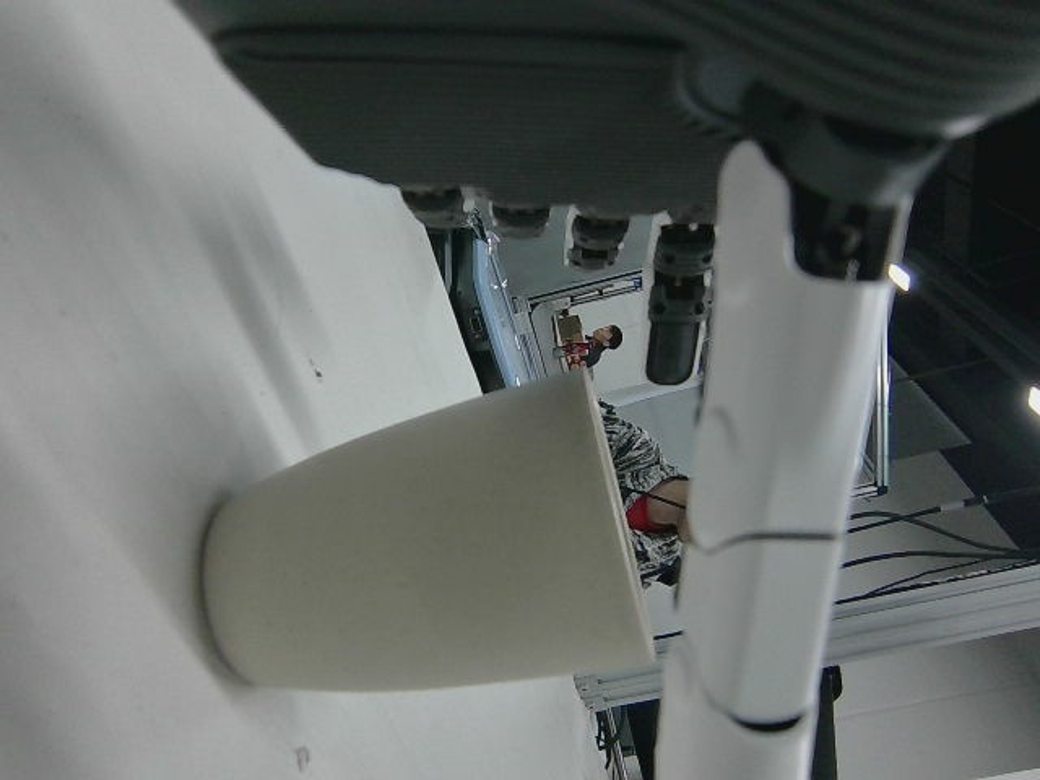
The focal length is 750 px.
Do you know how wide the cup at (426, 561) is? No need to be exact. About 7 cm
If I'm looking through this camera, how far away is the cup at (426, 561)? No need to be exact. About 17 cm
